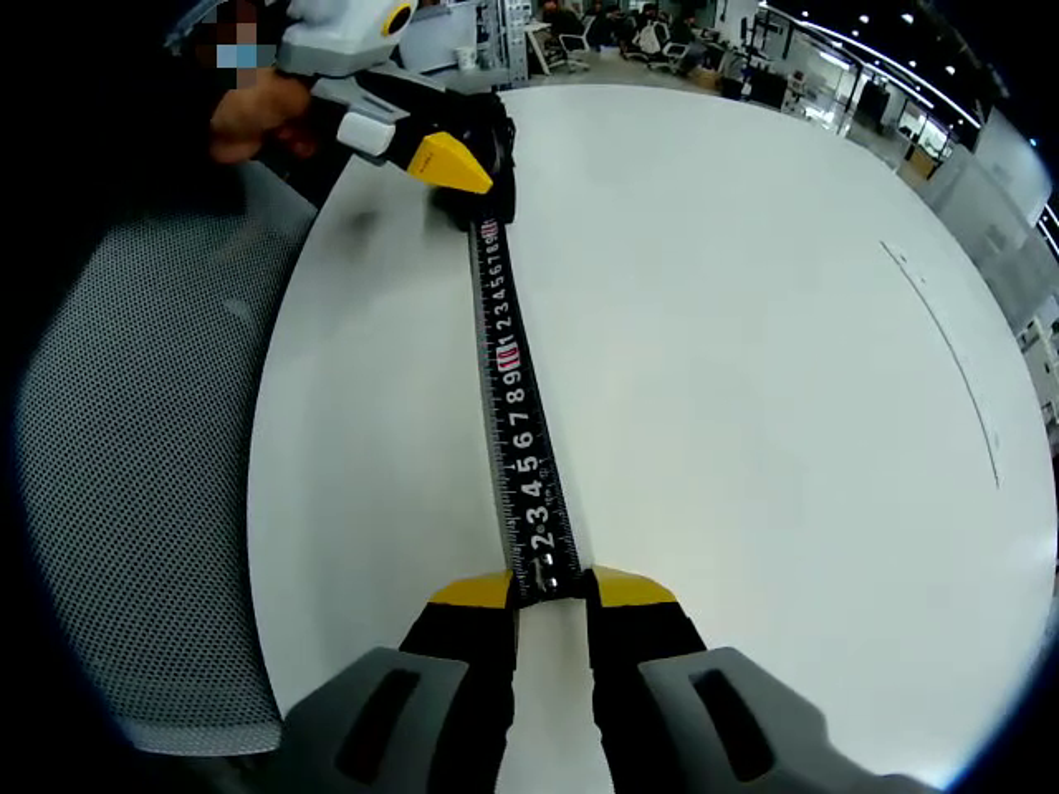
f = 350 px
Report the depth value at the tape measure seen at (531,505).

Its depth is about 124 mm.

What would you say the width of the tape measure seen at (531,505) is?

Something like 25 mm.

